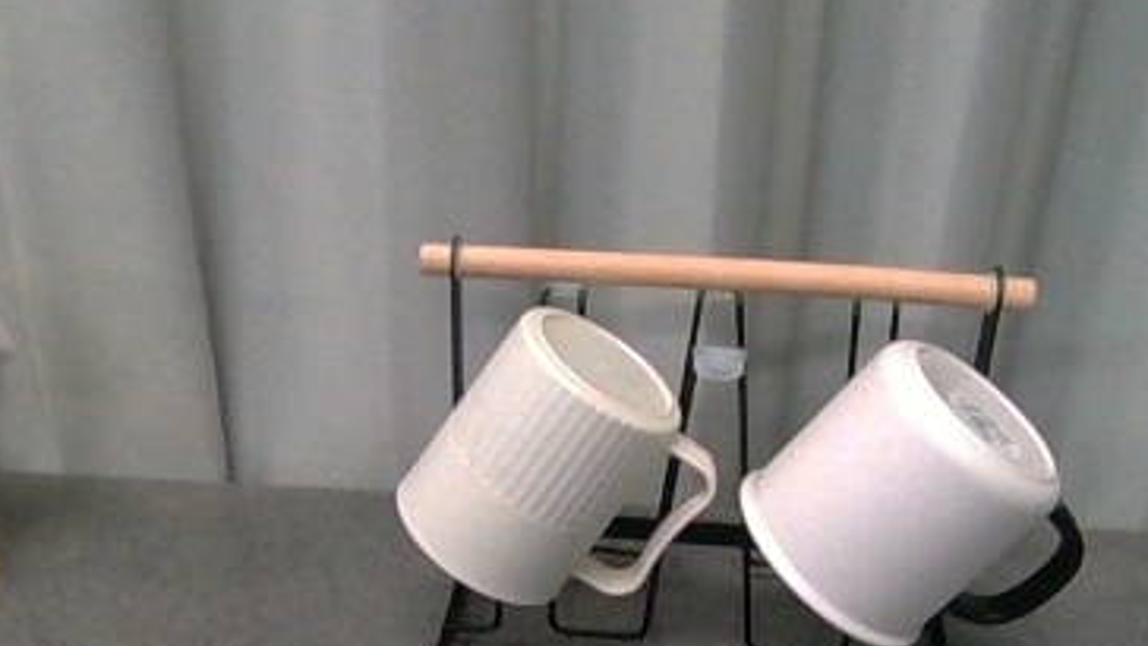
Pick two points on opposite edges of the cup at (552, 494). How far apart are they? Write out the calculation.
Physical size ≈ 11.3 cm
Opposite edges: (482, 591), (647, 364)
Size in pixels = √((647 − 482)² + (591 − 364)²) = 281 px
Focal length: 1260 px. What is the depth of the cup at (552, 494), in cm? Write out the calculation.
Distance from the camera = focal length × physical size / size in pixels = 1260 × 11.3 / 281 = 50.7 cm
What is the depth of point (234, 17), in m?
0.59
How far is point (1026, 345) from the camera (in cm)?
67.3
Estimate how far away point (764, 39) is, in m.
0.58
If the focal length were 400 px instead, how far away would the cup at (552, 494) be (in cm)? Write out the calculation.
Distance from the camera = focal length × physical size / size in pixels = 400 × 11.3 / 281 = 16.1 cm
